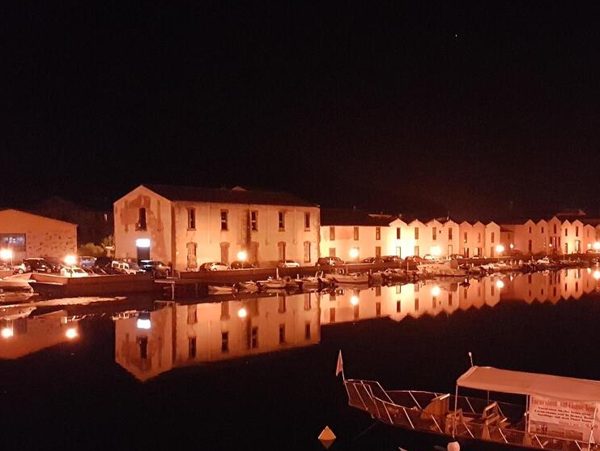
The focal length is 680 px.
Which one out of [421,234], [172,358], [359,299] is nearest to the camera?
[172,358]

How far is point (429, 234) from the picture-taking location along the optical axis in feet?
214

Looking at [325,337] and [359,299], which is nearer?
[325,337]

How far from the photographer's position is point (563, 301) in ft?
131

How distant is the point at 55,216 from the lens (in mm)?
65610

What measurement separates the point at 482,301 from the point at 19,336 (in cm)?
2502

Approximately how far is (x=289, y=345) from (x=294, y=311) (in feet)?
30.4

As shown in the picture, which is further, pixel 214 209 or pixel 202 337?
pixel 214 209

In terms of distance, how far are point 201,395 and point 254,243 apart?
31.0 meters

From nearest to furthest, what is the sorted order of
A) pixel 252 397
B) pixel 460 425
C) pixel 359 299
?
pixel 460 425 → pixel 252 397 → pixel 359 299

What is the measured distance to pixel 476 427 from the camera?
12272 millimetres

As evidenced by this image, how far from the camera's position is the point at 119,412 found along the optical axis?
18.8 m

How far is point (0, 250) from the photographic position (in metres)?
50.7

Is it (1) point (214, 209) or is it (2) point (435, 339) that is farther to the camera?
(1) point (214, 209)

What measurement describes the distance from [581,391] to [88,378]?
16.4 m

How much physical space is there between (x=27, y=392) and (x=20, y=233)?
32.8 m

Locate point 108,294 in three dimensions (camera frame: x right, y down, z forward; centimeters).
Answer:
(-1154, 427, 4269)

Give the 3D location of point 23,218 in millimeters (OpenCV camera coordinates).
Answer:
(-19613, -407, 51166)

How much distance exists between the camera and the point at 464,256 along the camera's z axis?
68.2 metres

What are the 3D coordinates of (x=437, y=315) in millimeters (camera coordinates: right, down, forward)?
(7132, 4688, 34276)

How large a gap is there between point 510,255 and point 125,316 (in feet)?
170

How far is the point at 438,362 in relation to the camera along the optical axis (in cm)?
2349

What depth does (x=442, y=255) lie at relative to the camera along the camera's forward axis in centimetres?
6591
